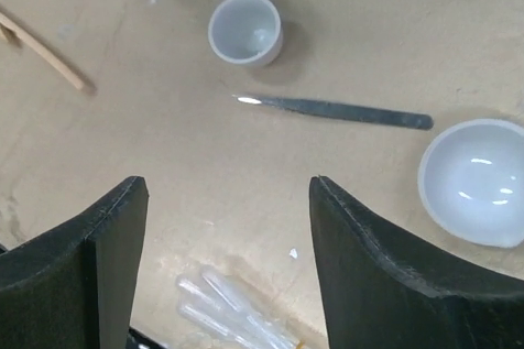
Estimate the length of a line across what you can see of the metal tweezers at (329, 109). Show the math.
Physical span ≈ 12.6 cm
Opposite edges: (235, 98), (433, 122)
Span in pixels = √((433 - 235)² + (122 - 98)²) = 199 px
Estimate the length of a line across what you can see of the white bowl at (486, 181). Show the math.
Physical span ≈ 6.6 cm
Opposite edges: (468, 241), (508, 121)
Span in pixels = √((508 - 468)² + (241 - 121)²) = 126 px
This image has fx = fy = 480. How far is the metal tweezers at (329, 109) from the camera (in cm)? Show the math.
Depth = focal length · physical span / span in pixels = 480 · 12.6 / 199 = 30.4 cm
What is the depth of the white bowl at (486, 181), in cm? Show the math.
Depth = focal length · physical span / span in pixels = 480 · 6.6 / 126 = 25.1 cm
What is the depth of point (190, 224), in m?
0.330
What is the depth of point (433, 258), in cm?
8.4
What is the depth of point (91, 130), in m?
0.369
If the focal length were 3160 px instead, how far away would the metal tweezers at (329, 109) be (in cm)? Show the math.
Depth = focal length · physical span / span in pixels = 3160 · 12.6 / 199 = 200.1 cm
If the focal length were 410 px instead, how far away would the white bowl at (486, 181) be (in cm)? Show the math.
Depth = focal length · physical span / span in pixels = 410 · 6.6 / 126 = 21.5 cm
